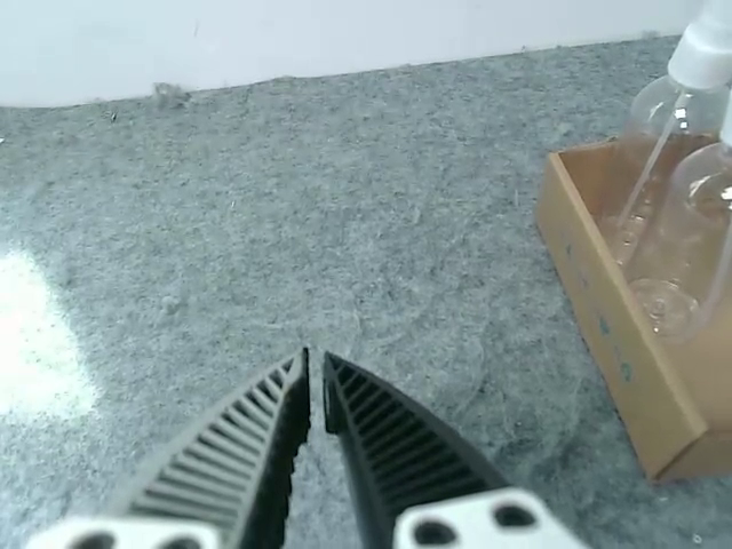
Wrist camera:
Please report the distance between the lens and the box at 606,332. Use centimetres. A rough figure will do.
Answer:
26 centimetres or so.
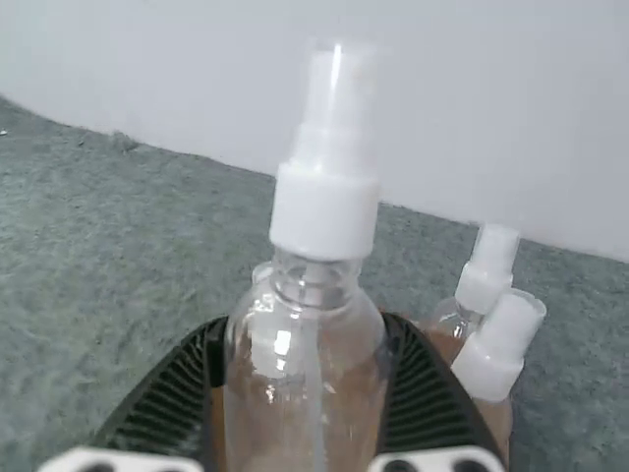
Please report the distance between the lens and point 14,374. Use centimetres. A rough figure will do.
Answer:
29 centimetres or so.
